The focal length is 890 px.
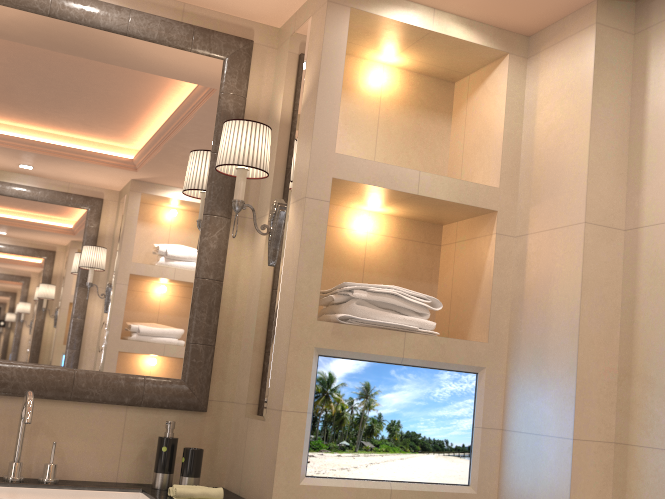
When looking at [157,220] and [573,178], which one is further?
[157,220]

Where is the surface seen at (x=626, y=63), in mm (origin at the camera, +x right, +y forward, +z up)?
(931, 2761, 589)

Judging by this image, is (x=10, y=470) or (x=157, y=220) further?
(x=157, y=220)

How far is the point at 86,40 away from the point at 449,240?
4.70 feet

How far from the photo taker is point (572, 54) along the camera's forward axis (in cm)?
282

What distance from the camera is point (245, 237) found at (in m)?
3.13

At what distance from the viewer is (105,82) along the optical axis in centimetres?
299

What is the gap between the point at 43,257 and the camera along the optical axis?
285cm

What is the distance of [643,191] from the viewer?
2631mm

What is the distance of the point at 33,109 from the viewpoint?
114 inches

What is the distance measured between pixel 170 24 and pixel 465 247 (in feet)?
4.21

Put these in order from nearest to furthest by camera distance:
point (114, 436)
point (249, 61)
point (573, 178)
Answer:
1. point (573, 178)
2. point (114, 436)
3. point (249, 61)

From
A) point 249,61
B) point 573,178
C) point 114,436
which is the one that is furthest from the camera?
point 249,61

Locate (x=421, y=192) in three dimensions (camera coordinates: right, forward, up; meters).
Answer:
(0.29, 2.85, 0.18)

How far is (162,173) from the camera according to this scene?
3.03 m

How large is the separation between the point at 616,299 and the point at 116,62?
1.80 metres

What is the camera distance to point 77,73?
9.69 feet

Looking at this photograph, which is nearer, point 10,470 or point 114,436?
point 10,470

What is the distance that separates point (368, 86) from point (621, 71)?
36.4 inches

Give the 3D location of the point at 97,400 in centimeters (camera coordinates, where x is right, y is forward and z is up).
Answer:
(-74, 286, -48)

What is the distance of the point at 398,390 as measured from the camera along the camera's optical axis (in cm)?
277

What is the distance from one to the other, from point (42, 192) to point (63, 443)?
2.61ft

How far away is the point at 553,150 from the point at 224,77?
3.83 ft
